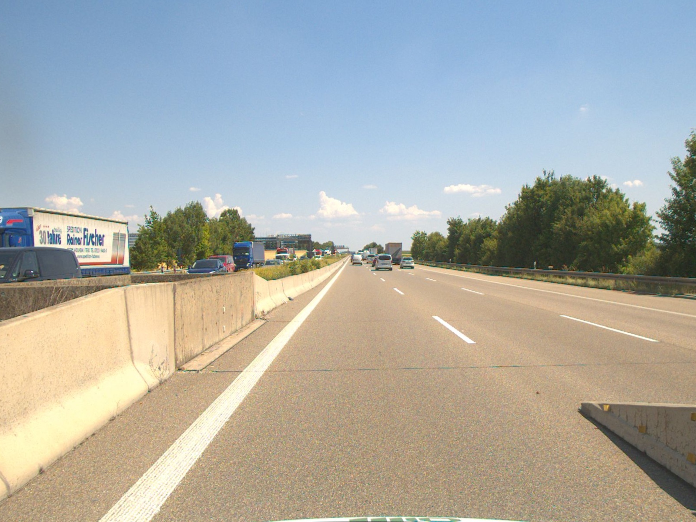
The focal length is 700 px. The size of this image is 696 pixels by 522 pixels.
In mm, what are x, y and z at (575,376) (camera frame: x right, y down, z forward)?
(3031, 1472, 9285)

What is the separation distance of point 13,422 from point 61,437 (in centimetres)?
68

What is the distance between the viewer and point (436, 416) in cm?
699

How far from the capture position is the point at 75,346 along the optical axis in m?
6.23

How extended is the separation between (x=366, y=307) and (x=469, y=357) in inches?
452

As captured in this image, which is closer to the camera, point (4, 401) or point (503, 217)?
point (4, 401)

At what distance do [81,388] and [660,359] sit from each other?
8.64 metres

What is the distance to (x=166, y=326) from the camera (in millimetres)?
8896

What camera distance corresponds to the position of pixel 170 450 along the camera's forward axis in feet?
18.9

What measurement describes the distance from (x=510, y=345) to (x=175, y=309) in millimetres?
6297

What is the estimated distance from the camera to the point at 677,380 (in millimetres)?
9024

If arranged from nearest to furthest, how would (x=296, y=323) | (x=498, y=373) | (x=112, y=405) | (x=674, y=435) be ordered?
(x=674, y=435)
(x=112, y=405)
(x=498, y=373)
(x=296, y=323)

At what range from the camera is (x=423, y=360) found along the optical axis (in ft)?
35.4

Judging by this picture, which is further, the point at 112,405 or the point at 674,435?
the point at 112,405

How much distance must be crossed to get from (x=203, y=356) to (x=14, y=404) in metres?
5.93

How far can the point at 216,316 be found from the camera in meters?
12.1

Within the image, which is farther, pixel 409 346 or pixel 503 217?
pixel 503 217

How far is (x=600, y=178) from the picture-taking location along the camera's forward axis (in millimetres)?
54298

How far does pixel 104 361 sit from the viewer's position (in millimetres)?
6950

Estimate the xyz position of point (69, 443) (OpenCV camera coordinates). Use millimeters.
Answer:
(-2162, 1351, 5533)

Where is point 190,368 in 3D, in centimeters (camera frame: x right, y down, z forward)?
(-216, 140, 969)

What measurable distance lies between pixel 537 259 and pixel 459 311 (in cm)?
4543

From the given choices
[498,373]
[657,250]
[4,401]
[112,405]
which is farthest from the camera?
[657,250]
